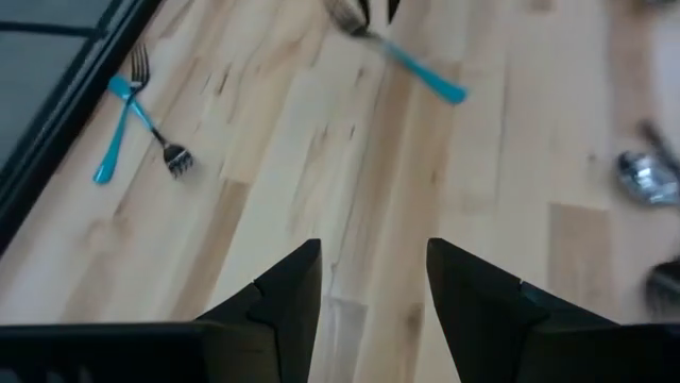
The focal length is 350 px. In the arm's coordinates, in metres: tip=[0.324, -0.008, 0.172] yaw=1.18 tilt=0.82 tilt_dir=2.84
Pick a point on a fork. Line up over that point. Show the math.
Fork: at (102, 177)
Going straight down, the gripper lands at: (380, 321)
Gap right in the picture: about -0.281 m
Gap up in the picture: about 0.145 m
Picture right, in the arm's axes = (cos(yaw), sin(yaw)) = (cos(1.18), sin(1.18)) = (0.381, 0.925)
Picture up, in the arm's axes = (-sin(yaw), cos(yaw)) = (-0.925, 0.381)
Move = gap right * picture right + gap up * picture up = -0.281 * (0.381, 0.925) + 0.145 * (-0.925, 0.381) = (-0.241, -0.205) m
New position = tip + move = (0.324, -0.008) + (-0.241, -0.205) = (0.083, -0.213) m
Distance to move = sqrt((-0.241)^2 + (-0.205)^2) = 0.316 m
Lined up before the move (within 0.02 m)? 0.316 >= 0.02, so no
